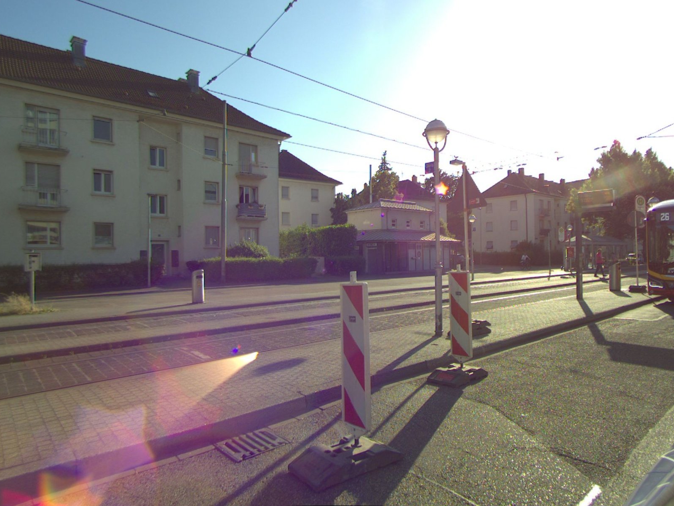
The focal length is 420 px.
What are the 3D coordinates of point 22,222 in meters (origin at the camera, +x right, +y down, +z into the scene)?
(-15.93, -1.46, 21.28)

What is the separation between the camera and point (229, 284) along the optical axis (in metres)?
22.3

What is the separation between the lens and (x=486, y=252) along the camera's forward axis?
53.8m

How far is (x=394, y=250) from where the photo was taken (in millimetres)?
34549

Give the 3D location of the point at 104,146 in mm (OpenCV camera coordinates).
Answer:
(-13176, -5786, 23728)

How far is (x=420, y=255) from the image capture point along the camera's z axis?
1407 inches

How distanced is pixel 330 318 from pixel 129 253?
18680mm

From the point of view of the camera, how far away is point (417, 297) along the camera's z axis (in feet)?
44.9

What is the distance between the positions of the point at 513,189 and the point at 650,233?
52891 mm

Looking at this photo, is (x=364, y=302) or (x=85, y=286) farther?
(x=85, y=286)

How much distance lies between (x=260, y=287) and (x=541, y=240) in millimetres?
52822

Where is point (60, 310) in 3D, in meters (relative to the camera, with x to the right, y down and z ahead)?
(-7.65, 1.55, 11.62)

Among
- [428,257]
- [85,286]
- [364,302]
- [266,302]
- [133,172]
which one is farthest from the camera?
[428,257]

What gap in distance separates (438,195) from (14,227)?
74.0ft

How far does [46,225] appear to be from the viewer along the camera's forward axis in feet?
72.5

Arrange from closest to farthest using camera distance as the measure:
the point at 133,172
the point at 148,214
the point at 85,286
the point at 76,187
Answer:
the point at 85,286 → the point at 148,214 → the point at 76,187 → the point at 133,172

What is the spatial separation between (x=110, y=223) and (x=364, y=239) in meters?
18.2

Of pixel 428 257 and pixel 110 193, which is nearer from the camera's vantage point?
pixel 110 193

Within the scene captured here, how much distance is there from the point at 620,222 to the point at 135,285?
51748 millimetres

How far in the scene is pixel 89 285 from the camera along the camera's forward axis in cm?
1977

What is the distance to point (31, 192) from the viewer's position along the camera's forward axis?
2141 centimetres

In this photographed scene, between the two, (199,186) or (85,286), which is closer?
(85,286)

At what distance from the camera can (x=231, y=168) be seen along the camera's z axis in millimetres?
28854
